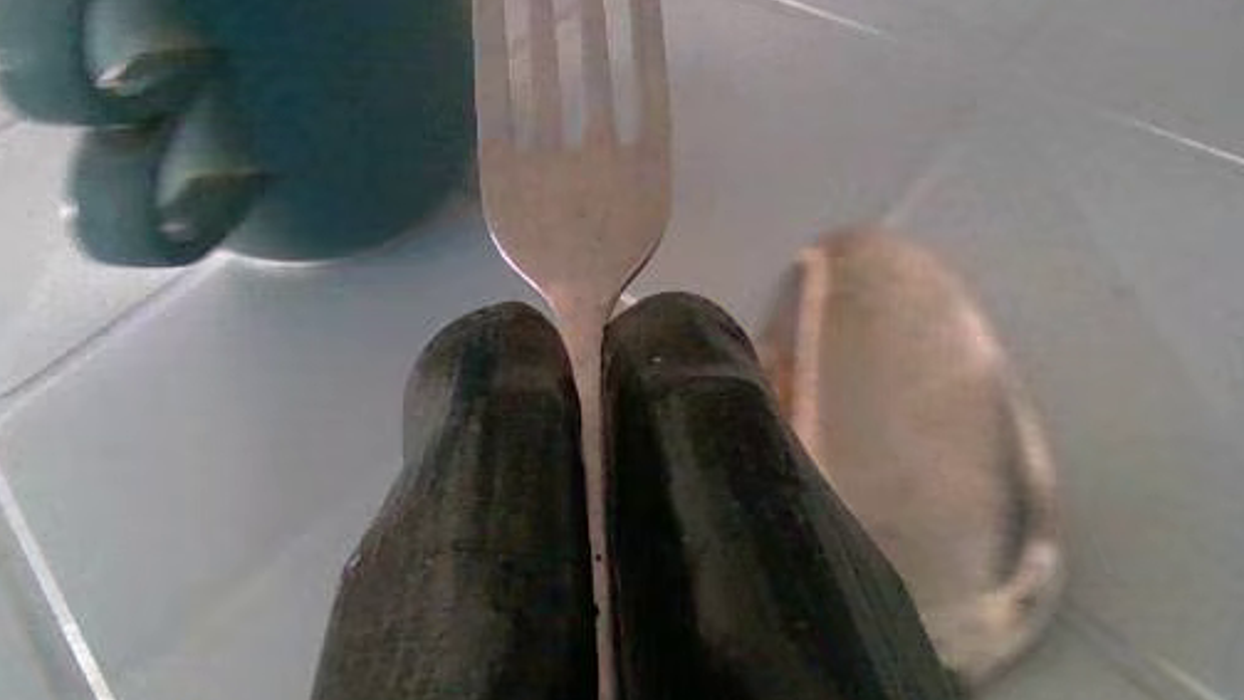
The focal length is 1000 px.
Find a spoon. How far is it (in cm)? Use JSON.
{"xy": [921, 434], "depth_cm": 12.9}
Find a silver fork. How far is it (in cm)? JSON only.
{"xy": [575, 206], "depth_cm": 11.6}
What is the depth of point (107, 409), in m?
0.178
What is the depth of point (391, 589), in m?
0.063
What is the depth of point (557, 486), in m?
0.068
